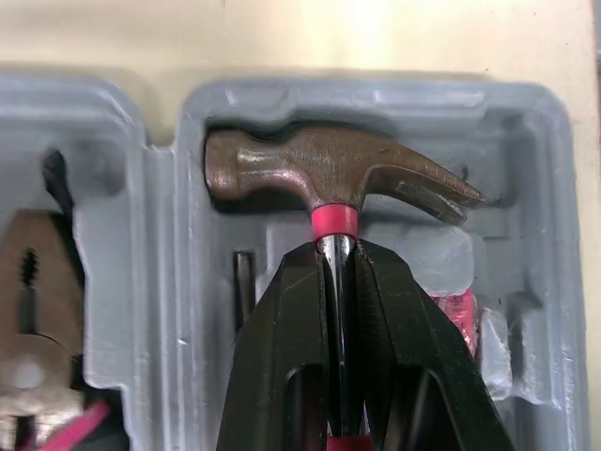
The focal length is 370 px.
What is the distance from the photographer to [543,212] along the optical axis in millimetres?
115

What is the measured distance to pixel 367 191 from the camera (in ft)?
0.343

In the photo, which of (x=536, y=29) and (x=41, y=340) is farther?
(x=536, y=29)

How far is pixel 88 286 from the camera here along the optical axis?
101 mm

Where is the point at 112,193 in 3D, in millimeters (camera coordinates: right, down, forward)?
(-53, -9, 104)

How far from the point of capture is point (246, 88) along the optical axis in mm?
103

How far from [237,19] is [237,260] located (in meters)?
0.077

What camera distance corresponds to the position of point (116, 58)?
11.2 cm

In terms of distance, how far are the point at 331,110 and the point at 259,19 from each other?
4.2cm

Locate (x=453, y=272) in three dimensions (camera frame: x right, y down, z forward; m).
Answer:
(0.045, 0.014, 0.110)

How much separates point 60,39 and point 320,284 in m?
0.108

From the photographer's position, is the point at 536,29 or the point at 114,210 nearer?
the point at 114,210

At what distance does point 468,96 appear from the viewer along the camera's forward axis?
0.110 m

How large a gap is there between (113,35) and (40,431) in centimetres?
11.4

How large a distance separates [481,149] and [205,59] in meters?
0.093

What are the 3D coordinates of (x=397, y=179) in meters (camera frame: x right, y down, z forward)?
(0.027, -0.013, 0.105)

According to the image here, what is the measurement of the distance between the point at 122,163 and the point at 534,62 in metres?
0.141

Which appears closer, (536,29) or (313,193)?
(313,193)

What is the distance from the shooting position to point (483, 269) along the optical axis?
0.117 m

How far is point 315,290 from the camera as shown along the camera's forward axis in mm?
72

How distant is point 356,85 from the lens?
0.107 metres
